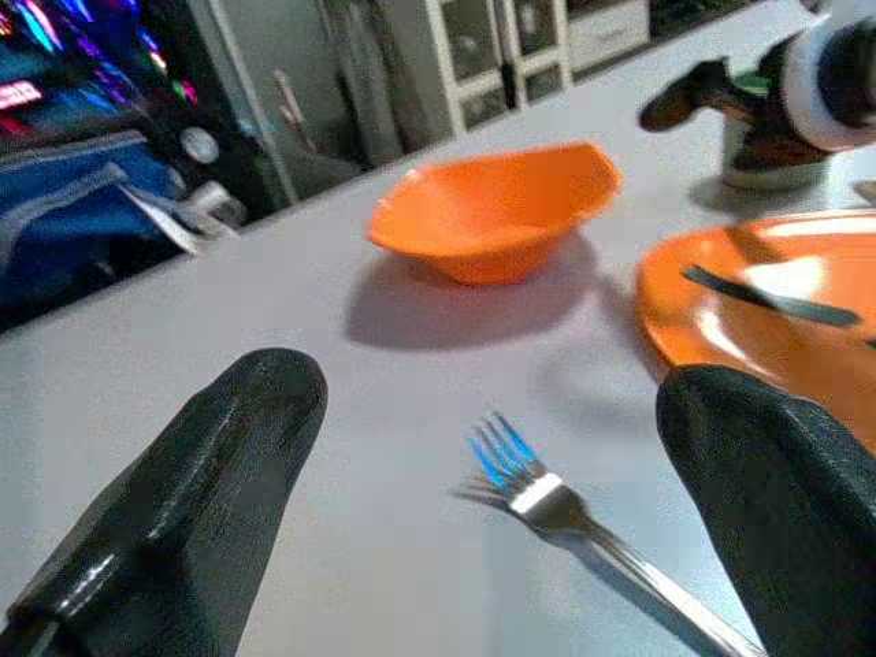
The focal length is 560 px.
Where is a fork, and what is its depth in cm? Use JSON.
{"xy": [518, 485], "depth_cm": 25.8}
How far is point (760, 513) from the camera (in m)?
0.073
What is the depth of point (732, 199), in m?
0.447
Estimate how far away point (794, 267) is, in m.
0.347
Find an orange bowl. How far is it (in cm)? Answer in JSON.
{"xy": [487, 218], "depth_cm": 48.7}
